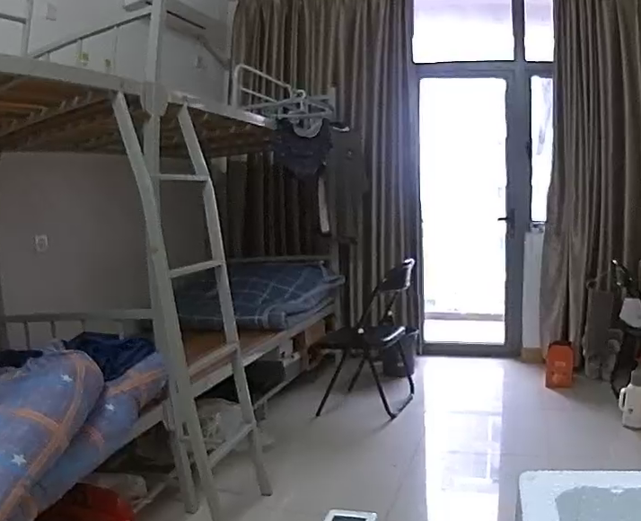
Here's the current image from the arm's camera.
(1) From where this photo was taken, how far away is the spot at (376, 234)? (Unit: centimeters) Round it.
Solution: About 364 centimeters
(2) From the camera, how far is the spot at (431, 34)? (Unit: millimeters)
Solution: About 3625 millimeters
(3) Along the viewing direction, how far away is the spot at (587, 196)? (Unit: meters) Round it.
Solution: About 3.14 meters
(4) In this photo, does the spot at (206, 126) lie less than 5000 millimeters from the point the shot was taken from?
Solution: Yes
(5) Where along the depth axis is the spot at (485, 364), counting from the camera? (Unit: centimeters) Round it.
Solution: About 343 centimeters
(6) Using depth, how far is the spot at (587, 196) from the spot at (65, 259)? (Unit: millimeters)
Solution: About 2990 millimeters
